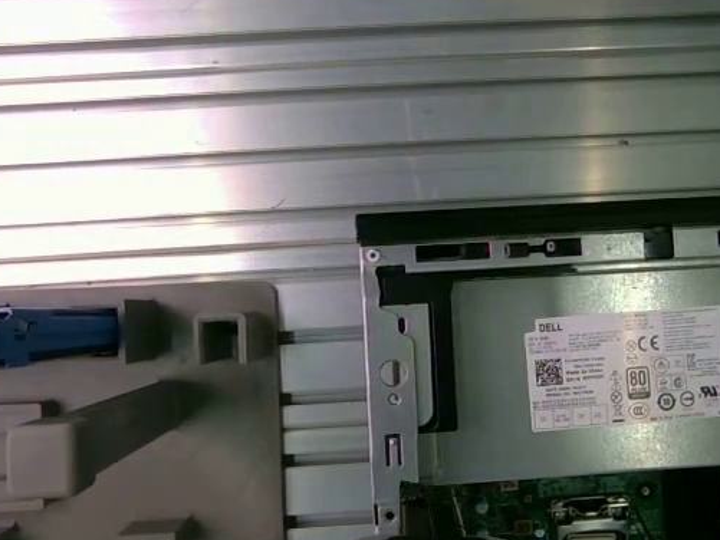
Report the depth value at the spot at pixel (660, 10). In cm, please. 37.6
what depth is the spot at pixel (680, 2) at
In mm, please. 376
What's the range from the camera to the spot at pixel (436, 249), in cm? 20.4
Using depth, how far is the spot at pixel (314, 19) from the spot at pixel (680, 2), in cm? 24.9
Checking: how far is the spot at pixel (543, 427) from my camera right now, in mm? 208
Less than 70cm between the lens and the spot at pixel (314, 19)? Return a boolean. true
